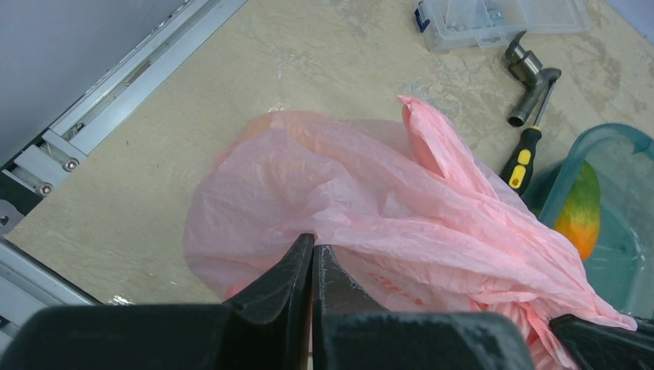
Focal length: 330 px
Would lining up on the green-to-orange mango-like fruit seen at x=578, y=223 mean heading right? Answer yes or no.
Yes.
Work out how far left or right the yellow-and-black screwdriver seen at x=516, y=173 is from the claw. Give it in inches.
8.5in right.
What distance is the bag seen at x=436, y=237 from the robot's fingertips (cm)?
5.5cm.
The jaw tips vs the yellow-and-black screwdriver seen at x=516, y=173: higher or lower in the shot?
Lower.
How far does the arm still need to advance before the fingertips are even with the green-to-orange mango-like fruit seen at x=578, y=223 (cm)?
11.6cm.
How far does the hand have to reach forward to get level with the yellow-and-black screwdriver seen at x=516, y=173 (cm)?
17.6cm.
